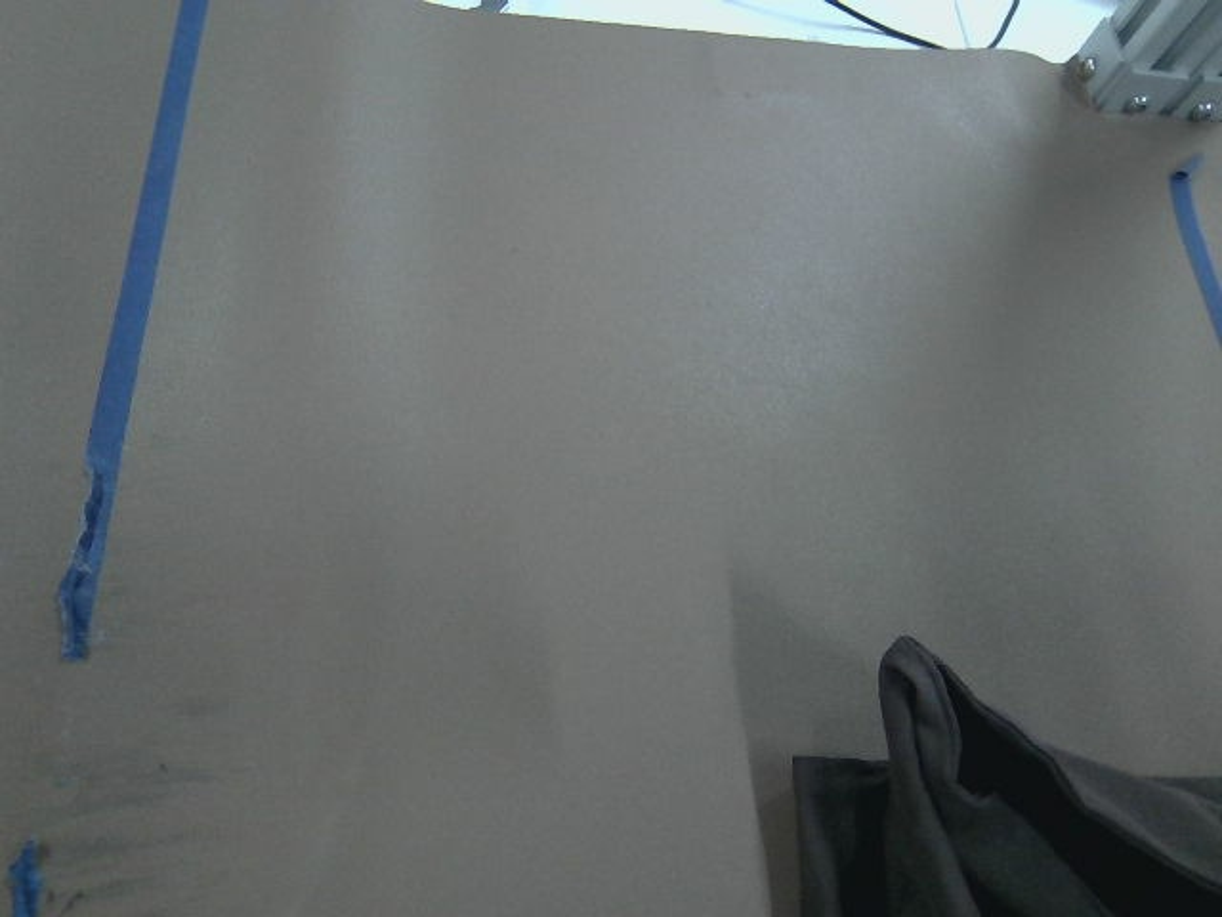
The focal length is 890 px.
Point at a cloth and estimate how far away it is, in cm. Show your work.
Position in the image: (982, 820)
Edge pixels: (795, 777), (1137, 777)
Span in pixels = 1137 - 795 = 342 px
Actual span ≈ 9.6 cm
Depth = focal length × actual span / span in pixels = 890 × 9.6 / 342 = 25.0 cm
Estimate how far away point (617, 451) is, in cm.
28.8
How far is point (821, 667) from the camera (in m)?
0.27
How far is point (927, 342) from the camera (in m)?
0.32
